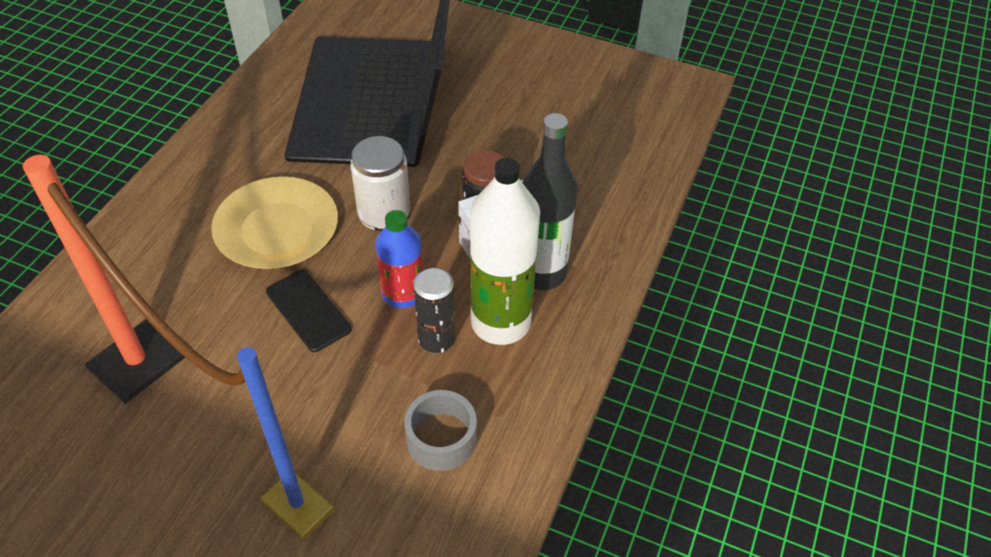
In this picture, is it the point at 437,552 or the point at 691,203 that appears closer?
the point at 437,552

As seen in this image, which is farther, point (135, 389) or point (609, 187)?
point (609, 187)

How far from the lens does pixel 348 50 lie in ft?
5.618

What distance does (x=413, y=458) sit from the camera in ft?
3.927

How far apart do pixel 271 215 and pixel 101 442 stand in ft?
1.430

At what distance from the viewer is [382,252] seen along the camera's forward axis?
1270 millimetres

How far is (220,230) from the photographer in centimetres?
142.0

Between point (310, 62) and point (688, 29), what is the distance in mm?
1707

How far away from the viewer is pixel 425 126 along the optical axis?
4.809ft

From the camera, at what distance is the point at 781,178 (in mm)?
2598

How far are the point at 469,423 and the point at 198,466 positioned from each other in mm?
354

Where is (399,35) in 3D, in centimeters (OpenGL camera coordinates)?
(-18.4, 46.8, -176.4)

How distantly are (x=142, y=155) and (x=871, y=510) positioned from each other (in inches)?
82.44

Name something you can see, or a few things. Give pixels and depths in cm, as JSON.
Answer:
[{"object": "can", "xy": [434, 309], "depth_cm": 122.0}, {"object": "bottle", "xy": [398, 260], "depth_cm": 126.9}]

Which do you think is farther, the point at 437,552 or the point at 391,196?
the point at 391,196

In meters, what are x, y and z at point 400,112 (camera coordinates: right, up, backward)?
(-0.166, 0.290, -1.605)

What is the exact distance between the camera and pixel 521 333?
51.74 inches

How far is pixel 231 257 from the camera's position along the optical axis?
138.1cm
